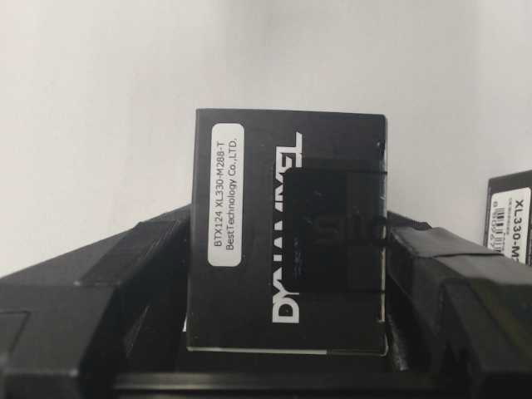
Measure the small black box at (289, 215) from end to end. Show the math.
Real size: about 5.8 cm
Endpoints: (286, 352), (293, 111)
Apparent size = sqrt((293 - 286)^2 + (352 - 111)^2) = 241 px
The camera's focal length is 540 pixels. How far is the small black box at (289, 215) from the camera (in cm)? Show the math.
Distance from the camera = focal length * real size / apparent size = 540 * 5.8 / 241 = 13.0 cm
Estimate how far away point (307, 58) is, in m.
0.200
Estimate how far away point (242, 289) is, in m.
0.128
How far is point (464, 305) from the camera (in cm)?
8.2
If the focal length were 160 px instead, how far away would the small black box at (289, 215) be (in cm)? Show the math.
Distance from the camera = focal length * real size / apparent size = 160 * 5.8 / 241 = 3.9 cm
